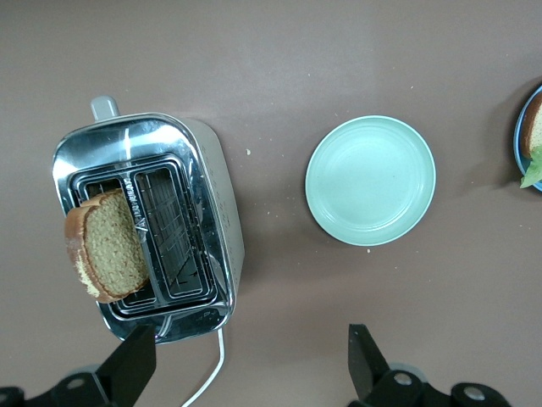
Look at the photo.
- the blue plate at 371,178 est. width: 198 mm.
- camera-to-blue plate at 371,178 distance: 513 mm.
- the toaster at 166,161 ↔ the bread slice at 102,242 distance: 98 mm.
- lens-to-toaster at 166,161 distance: 322 mm.
